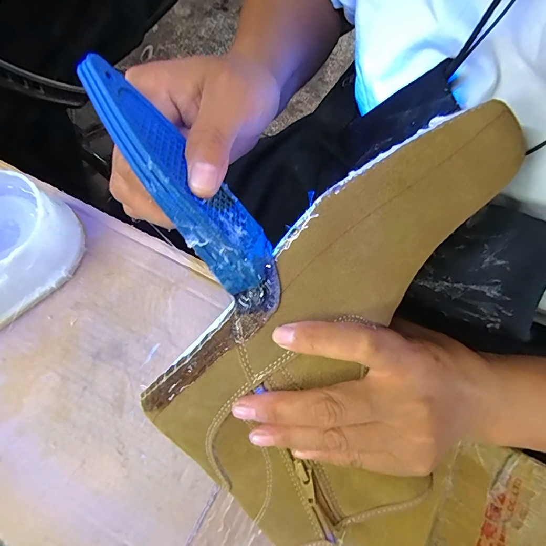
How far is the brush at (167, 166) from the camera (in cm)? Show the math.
Edge pixels: (80, 63), (279, 302)
Actual size parallel to the image plane ~ 15.2 cm
Size in pixels = sqrt((279 - 80)**2 + (302 - 63)**2) = 311 px
Focal length ~ 360 px
Depth = focal length * actual size / size in pixels = 360 * 15.2 / 311 = 17.6 cm
